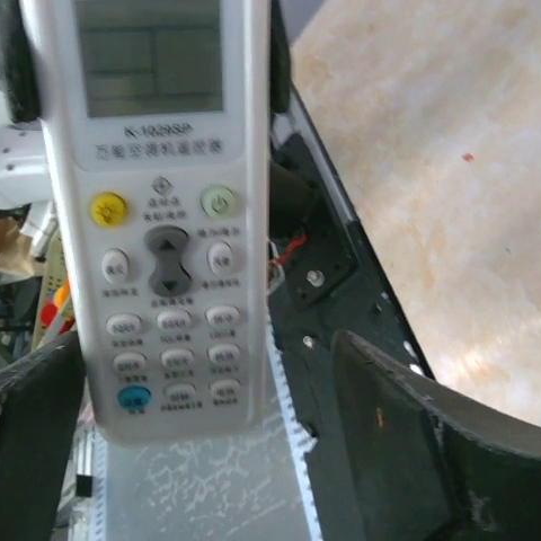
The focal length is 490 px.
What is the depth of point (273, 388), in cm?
42.2
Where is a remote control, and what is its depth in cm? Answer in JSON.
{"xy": [153, 64], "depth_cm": 9.7}
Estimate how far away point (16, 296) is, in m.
2.734
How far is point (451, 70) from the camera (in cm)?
37.2
